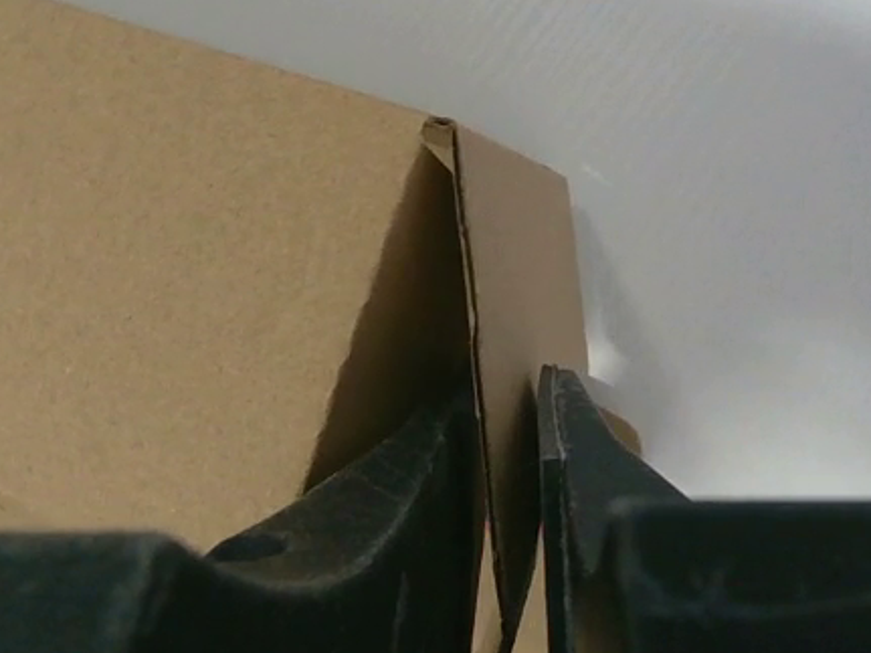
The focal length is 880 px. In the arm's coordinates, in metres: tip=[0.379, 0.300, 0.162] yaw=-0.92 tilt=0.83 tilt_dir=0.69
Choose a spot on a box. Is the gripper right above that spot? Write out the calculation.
Box: at (95, 269)
Where the gripper would land: (554, 309)
Gap right in the picture: about -0.051 m
Gap up in the picture: about 0.021 m
Picture right, in the arm's axes = (cos(yaw), sin(yaw)) = (cos(-0.92), sin(-0.92)) = (0.606, -0.796)
Picture up, in the arm's axes = (-sin(yaw), cos(yaw)) = (0.796, 0.606)
Move = gap right * picture right + gap up * picture up = -0.051 * (0.606, -0.796) + 0.021 * (0.796, 0.606) = (-0.014, 0.053) m
Target = tip + move = (0.379, 0.300) + (-0.014, 0.053) = (0.365, 0.353) m
Length of the move = sqrt((-0.014)^2 + 0.053^2) = 0.055 m
Lined up (within 0.02 m)? 0.055 >= 0.02, so no
